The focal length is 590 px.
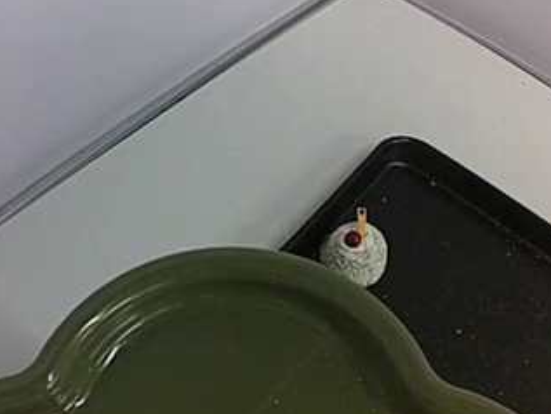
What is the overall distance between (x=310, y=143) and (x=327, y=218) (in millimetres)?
102

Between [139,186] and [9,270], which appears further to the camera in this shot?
[139,186]

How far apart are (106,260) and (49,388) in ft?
1.059

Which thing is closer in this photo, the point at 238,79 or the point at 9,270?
the point at 9,270

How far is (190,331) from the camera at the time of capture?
17.0 centimetres

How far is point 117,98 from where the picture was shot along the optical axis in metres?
0.553

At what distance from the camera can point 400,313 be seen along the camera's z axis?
475mm

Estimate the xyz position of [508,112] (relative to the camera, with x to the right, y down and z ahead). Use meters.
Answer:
(0.278, -0.109, 0.660)

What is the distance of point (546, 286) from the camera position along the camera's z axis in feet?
1.683

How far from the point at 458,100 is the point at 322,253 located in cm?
29.0

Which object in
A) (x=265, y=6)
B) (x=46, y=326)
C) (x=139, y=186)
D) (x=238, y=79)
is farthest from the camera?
(x=265, y=6)

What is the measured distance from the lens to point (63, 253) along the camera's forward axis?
18.18 inches

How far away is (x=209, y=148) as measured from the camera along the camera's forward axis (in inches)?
21.83

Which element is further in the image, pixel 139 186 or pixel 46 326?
pixel 139 186

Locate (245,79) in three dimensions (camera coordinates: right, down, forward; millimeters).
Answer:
(-31, -137, 624)

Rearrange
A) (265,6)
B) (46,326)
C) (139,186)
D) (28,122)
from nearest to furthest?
(46,326) < (28,122) < (139,186) < (265,6)

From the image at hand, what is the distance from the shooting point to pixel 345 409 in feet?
0.529

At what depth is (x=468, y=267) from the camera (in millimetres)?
515

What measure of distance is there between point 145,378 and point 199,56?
1.703ft

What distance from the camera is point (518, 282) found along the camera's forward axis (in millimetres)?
510

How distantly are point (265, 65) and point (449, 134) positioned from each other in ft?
0.710

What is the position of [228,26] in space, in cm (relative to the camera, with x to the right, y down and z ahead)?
(-5.2, -20.3, 64.6)

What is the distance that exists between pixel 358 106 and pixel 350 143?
58 millimetres
